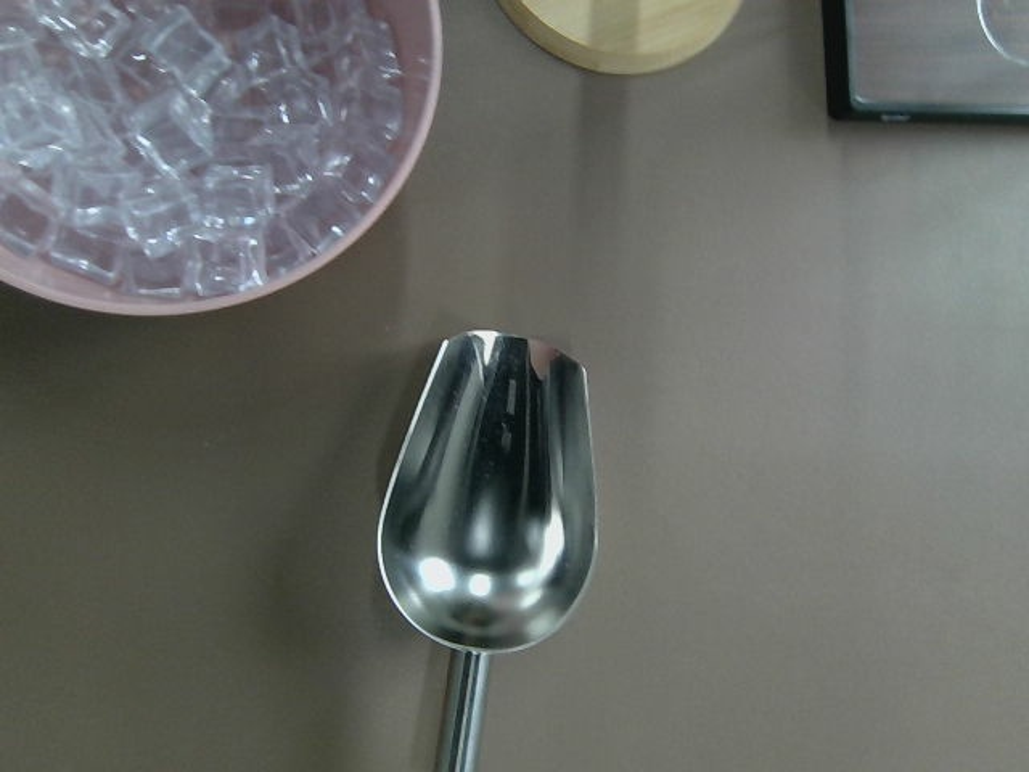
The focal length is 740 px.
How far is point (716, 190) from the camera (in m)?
0.40
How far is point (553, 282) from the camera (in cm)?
37.7
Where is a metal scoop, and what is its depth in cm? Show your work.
Pixel: (487, 523)
Opposite edges: (378, 551), (594, 551)
Span in the image = 594 − 378 = 216 px
Actual span ≈ 10.0 cm
Distance = focal length × actual span / span in the image = 740 × 10.0 / 216 = 34.3 cm
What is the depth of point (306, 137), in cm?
33.1
